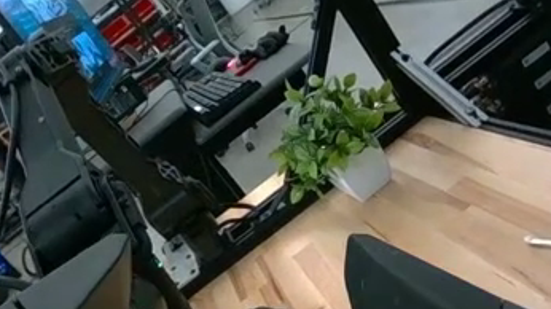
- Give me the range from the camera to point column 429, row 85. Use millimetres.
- Point column 429, row 85 sits about 716mm away.
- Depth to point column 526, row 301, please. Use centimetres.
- About 42.9cm from the camera.
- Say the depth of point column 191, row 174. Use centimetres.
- I'd estimate 125.0cm.
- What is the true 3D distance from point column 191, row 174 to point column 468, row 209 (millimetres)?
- Roughly 801mm in a straight line.
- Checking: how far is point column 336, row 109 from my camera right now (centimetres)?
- I'd estimate 64.1cm.
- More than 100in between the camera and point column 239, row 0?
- Yes.
